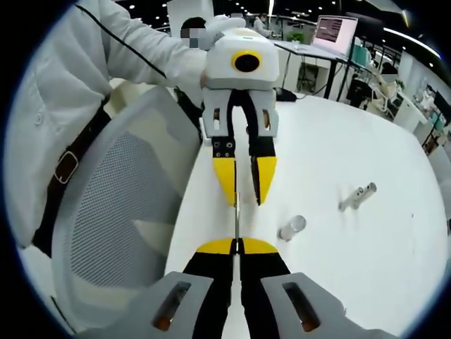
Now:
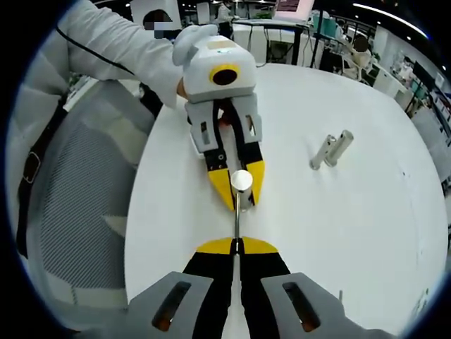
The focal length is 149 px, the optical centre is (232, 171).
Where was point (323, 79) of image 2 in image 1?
[355, 117]
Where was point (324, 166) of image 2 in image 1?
[348, 209]
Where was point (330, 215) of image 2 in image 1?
[346, 250]
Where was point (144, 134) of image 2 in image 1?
[190, 152]
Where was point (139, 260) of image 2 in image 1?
hidden
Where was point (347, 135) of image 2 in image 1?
[372, 187]
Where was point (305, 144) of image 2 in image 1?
[336, 187]
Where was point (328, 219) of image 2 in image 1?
[345, 253]
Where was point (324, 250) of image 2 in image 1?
[338, 277]
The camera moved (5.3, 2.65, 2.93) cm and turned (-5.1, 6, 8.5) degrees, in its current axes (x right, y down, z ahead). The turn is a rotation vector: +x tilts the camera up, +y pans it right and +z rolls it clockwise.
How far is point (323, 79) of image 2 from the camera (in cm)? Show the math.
Match in image 1: (355, 117)
Lens distortion: too large to triangulate
Estimated depth ~ 36.8 cm
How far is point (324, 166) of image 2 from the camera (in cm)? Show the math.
Match in image 1: (348, 209)
Lens distortion: too large to triangulate
Estimated depth ~ 20.2 cm
